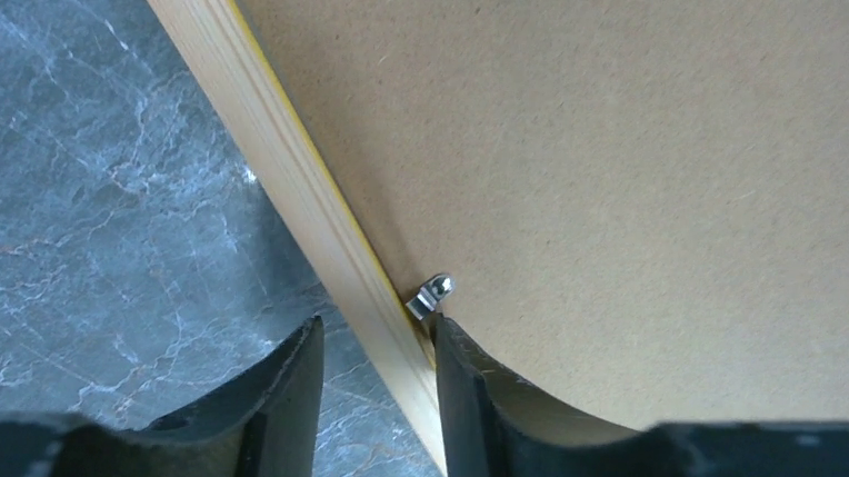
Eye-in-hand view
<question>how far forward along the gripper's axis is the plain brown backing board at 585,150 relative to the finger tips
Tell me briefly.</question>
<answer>Something like 3.0 cm.</answer>
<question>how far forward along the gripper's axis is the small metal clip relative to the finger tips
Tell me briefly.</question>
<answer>Something like 1.0 cm.</answer>
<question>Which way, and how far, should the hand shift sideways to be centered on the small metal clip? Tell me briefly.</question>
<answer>1.8 cm right or so.</answer>
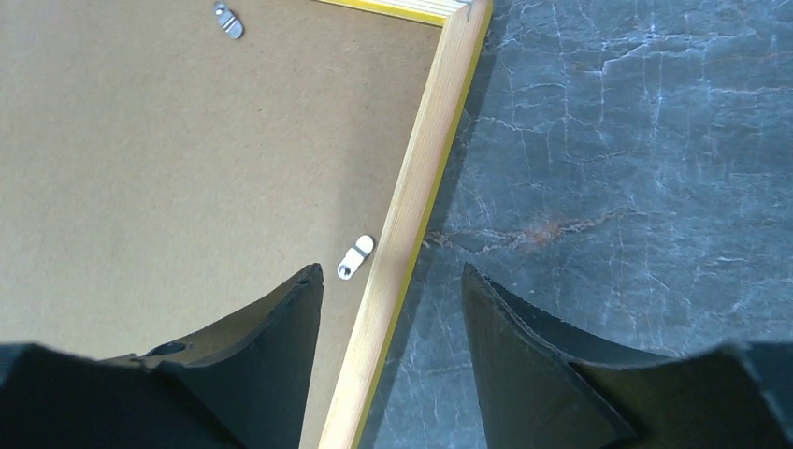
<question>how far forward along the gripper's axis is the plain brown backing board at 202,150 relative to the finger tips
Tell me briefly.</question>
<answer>Something like 7.8 cm.</answer>
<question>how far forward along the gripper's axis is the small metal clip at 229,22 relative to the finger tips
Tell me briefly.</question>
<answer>Something like 12.1 cm.</answer>
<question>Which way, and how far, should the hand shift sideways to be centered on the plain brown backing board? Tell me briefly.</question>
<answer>9.7 cm left or so.</answer>
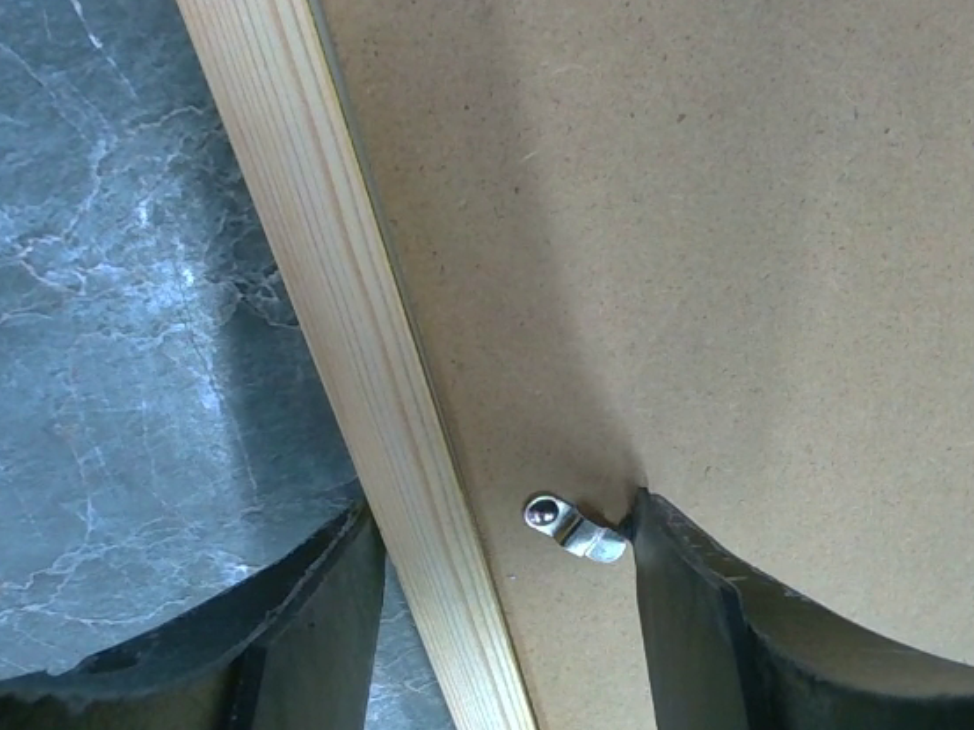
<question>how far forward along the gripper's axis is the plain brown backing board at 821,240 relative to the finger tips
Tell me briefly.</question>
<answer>Something like 3.1 cm.</answer>
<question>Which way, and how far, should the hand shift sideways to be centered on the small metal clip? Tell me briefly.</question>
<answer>0.8 cm right or so.</answer>
